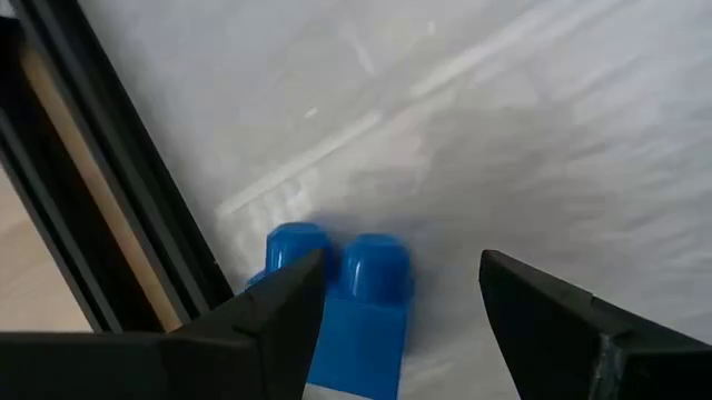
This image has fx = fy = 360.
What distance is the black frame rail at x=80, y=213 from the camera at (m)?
That's 0.200 m.
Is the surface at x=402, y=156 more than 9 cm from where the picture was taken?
yes
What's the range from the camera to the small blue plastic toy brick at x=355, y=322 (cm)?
Close to 14.0 cm.
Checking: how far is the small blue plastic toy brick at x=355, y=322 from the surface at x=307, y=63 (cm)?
Around 11.2 cm, point to point.
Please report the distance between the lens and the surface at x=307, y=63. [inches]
Close to 6.3 in.
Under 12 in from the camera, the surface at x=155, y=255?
yes
